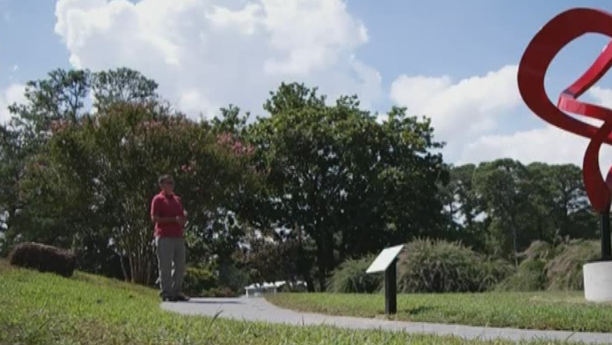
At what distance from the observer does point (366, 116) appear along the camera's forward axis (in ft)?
98.7

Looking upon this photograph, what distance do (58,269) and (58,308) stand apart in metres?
7.90

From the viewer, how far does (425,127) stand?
30010 mm

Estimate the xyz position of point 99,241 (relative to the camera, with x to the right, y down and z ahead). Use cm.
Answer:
(-922, 324, 2980)

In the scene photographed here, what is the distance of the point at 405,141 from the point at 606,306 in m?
21.4

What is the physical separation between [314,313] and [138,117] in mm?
11584

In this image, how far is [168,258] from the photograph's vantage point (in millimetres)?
11510

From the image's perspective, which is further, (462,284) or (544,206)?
(544,206)

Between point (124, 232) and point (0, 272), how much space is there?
8363 mm

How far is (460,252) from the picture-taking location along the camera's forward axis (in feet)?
55.8

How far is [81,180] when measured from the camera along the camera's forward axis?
1933 centimetres

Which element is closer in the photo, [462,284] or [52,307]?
[52,307]

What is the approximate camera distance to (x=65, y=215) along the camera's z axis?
2316 centimetres

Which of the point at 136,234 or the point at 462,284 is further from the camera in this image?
the point at 136,234

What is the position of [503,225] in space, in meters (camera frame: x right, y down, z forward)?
(17.51, 4.60, 51.94)

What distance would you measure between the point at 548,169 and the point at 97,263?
42.1 meters

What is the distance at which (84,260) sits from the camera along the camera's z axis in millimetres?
29504

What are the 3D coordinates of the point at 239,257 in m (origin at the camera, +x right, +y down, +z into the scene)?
(-2.92, 3.90, 28.37)

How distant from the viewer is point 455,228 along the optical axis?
29.8 m

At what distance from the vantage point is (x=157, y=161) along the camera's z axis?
1865 centimetres

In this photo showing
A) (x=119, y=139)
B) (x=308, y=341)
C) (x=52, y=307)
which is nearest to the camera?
(x=308, y=341)

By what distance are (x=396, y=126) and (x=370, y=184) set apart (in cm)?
358

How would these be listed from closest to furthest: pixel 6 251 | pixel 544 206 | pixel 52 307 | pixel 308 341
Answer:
pixel 308 341
pixel 52 307
pixel 6 251
pixel 544 206
